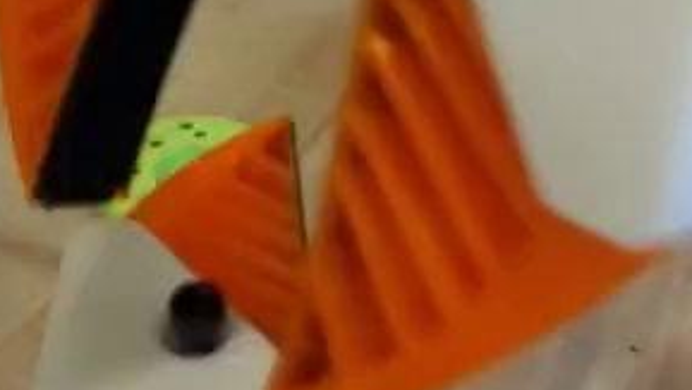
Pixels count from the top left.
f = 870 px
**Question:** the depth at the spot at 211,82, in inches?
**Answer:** Close to 19.0 inches.

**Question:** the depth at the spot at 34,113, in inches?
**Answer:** Depth: 3.9 inches.

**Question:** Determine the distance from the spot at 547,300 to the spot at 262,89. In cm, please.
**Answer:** Roughly 41.8 centimetres.

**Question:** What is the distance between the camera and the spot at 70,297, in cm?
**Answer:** Close to 9.2 centimetres.

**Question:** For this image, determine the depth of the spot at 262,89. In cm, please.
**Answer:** The camera is 48.0 centimetres from the spot at 262,89.

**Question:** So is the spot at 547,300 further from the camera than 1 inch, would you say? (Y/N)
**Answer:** Y

